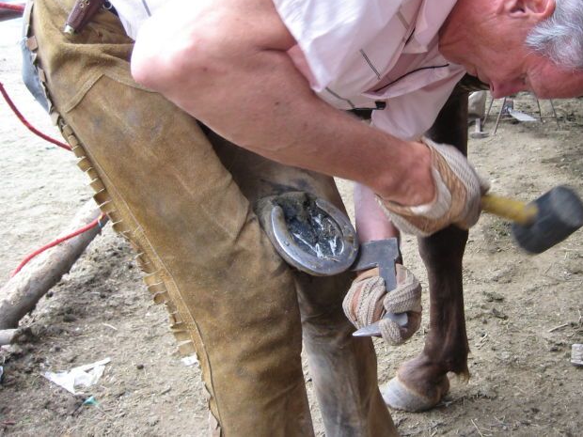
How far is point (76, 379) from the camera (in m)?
2.15
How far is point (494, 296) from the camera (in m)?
2.41
